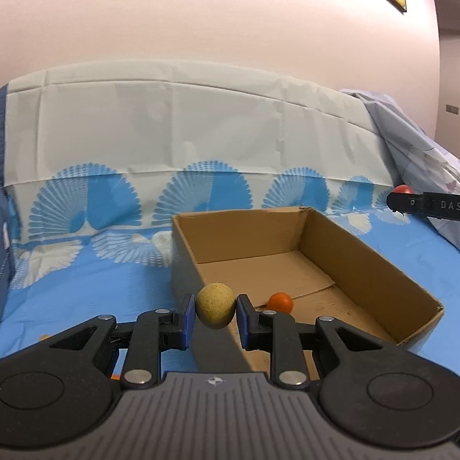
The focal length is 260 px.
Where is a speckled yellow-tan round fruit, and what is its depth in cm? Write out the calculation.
Position in the image: (215, 304)
Edges: (215, 283), (215, 329)
Apparent size = 329 - 283 = 46 px
True size ≈ 2.6 cm
Distance from the camera = focal length · true size / apparent size = 260 · 2.6 / 46 = 14.7 cm
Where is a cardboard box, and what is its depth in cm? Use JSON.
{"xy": [262, 253], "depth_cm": 52.6}
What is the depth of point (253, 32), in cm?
68.1
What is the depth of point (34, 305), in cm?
36.1
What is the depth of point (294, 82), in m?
0.677
